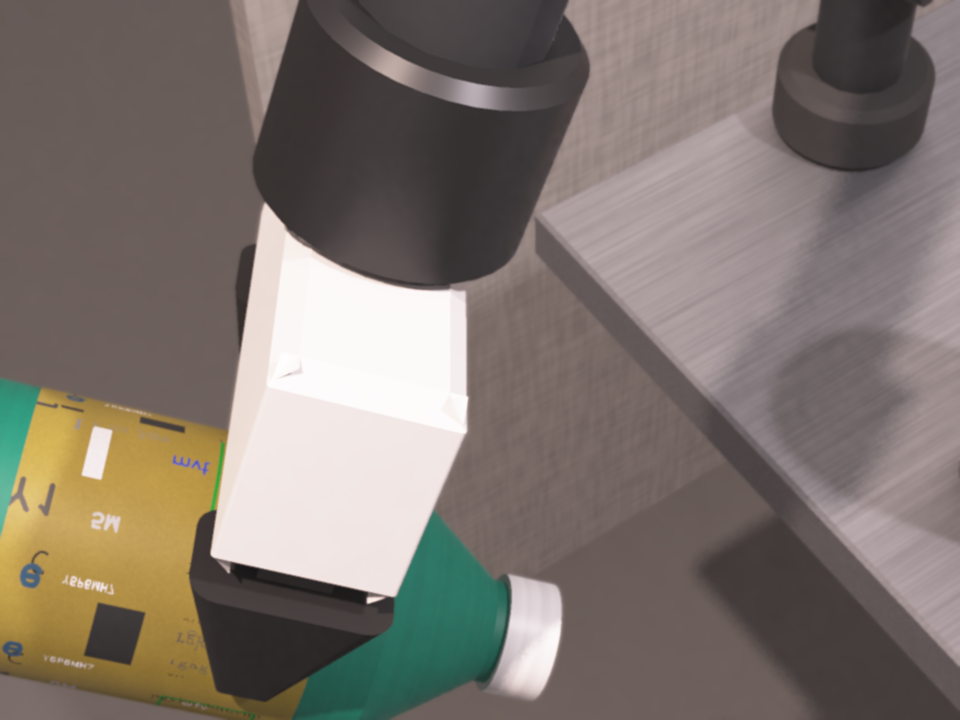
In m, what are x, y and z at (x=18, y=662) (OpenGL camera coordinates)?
(-0.106, -0.069, -0.414)

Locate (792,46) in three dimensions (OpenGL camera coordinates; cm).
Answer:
(13.8, 13.9, -79.9)

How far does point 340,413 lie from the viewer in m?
0.332

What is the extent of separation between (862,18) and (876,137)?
57 millimetres

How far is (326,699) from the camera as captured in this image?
42.2cm

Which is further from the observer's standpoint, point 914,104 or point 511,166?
point 914,104

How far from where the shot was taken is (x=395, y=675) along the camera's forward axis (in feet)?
1.391

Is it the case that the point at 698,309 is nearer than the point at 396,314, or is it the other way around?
the point at 396,314

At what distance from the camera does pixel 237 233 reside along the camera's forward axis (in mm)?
1892

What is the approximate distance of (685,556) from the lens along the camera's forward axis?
163.2cm

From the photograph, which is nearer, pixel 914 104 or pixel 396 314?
pixel 396 314

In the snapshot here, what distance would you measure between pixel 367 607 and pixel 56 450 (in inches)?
3.41

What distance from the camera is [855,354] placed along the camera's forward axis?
73.6 centimetres

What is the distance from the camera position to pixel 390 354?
0.339 m

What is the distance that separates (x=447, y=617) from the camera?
1.416ft

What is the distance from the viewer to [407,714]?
1544mm

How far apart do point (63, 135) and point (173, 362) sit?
35.6cm

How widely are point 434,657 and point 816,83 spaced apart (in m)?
0.431

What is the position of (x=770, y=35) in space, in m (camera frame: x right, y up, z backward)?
(0.204, 0.228, -1.272)

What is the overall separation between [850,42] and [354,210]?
464 millimetres

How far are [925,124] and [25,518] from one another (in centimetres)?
53.2
